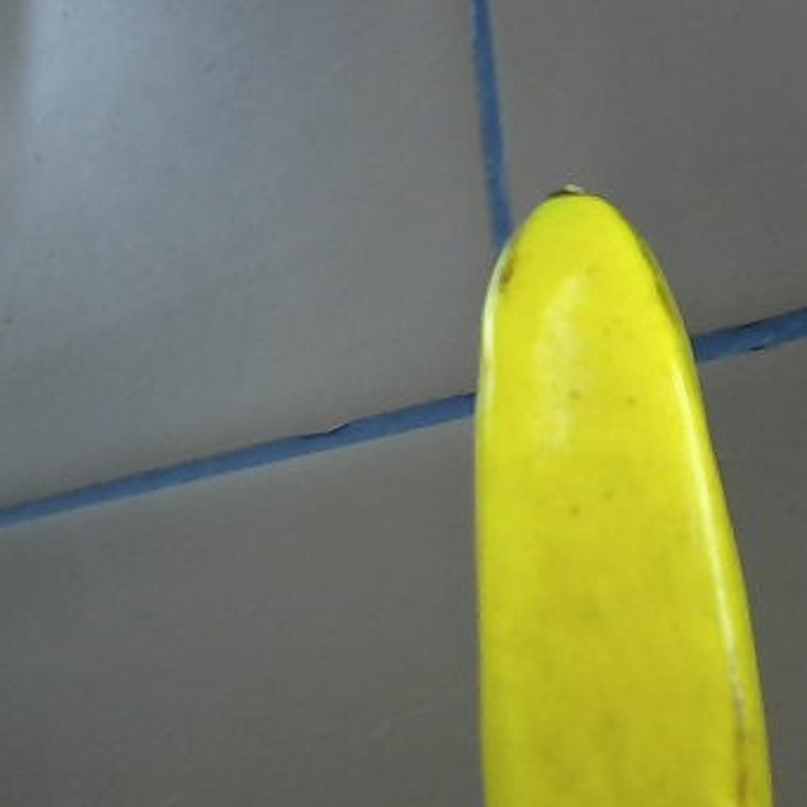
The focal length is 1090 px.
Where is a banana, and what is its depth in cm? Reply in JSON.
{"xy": [628, 801], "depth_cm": 13.0}
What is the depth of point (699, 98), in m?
0.40
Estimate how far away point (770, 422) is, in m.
0.37
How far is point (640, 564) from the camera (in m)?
0.14
